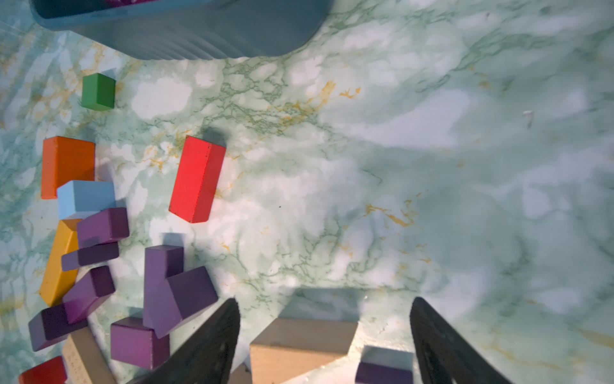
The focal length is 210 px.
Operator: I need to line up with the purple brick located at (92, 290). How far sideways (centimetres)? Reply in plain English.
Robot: Centering the tool tip on the purple brick located at (92, 290) calls for a sideways translation of 21.8 centimetres to the left.
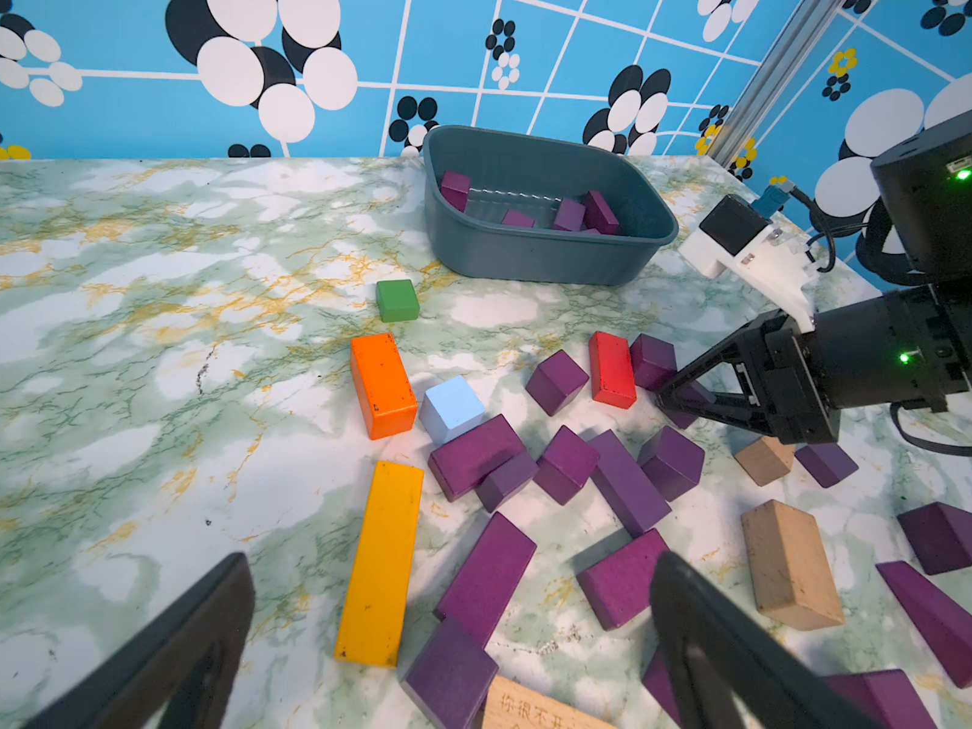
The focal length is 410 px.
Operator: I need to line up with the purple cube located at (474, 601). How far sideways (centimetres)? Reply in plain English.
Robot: Centering the tool tip on the purple cube located at (474, 601) calls for a sideways translation of 1.6 centimetres to the right.
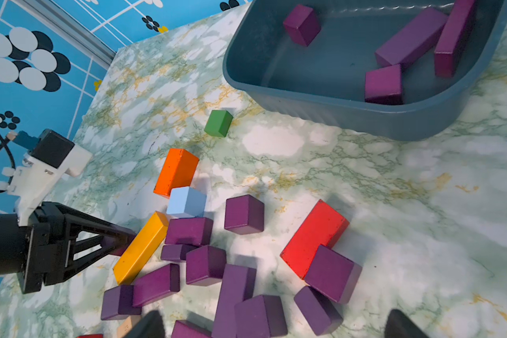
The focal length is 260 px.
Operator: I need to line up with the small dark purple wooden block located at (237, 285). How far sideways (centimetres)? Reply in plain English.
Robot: Centering the tool tip on the small dark purple wooden block located at (237, 285) calls for a sideways translation of 2.8 centimetres to the left.
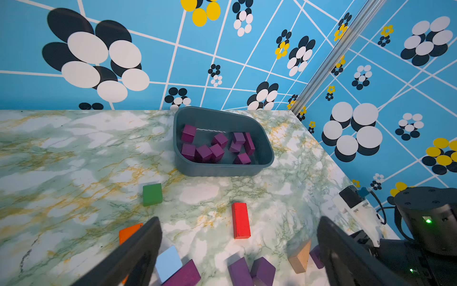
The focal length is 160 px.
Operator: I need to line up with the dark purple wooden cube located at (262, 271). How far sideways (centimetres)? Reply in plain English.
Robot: Centering the tool tip on the dark purple wooden cube located at (262, 271) calls for a sideways translation of 4.3 centimetres to the right.
